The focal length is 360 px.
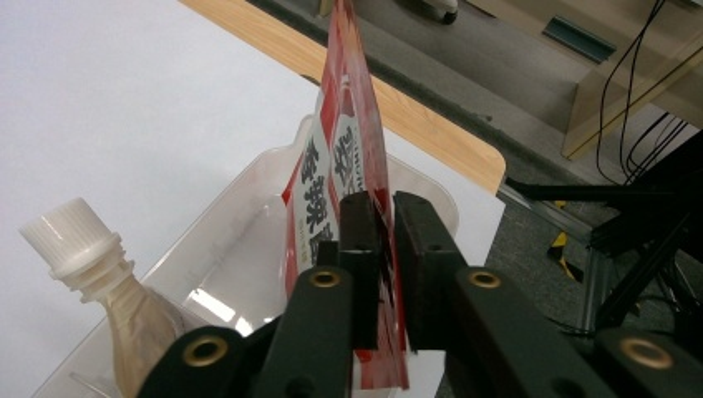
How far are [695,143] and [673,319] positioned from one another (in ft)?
1.963

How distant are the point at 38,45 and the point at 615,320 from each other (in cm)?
134.8

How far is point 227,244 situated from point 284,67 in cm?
21.8

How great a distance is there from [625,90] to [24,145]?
1450 mm

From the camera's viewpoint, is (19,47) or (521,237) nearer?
(19,47)

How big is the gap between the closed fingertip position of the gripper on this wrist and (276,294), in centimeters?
17.9

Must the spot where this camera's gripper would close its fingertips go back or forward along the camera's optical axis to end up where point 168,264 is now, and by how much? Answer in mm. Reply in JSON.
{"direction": "forward", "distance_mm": 103}

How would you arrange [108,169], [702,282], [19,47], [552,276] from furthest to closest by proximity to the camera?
[702,282] > [552,276] > [19,47] > [108,169]

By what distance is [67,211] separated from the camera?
0.320 ft

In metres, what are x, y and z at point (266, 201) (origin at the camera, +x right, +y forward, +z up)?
(-0.071, 0.303, -0.002)

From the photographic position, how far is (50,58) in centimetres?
32.8

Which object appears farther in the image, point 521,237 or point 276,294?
point 521,237

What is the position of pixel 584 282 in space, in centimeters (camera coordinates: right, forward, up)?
(73.1, 111.9, -26.4)

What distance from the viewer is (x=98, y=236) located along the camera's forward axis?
0.103 meters

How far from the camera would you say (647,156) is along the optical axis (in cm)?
129.5

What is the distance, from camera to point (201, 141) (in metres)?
0.320

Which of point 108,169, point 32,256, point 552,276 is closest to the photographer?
point 32,256

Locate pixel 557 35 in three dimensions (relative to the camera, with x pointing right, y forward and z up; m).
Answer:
(0.662, 1.143, 0.521)

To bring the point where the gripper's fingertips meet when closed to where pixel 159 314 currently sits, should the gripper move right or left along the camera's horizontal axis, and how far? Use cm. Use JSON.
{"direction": "left", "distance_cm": 7.0}

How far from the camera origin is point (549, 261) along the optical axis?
114.0cm

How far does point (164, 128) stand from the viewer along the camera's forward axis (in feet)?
1.043

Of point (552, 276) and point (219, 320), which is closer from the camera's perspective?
point (219, 320)

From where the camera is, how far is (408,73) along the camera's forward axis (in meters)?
1.440

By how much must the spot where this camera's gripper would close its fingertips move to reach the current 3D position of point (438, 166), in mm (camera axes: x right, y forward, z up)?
(83, 265, 40)

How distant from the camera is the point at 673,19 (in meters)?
0.976

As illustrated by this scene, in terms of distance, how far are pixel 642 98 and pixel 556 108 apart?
1.406 ft

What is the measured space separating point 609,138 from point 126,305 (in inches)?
66.03
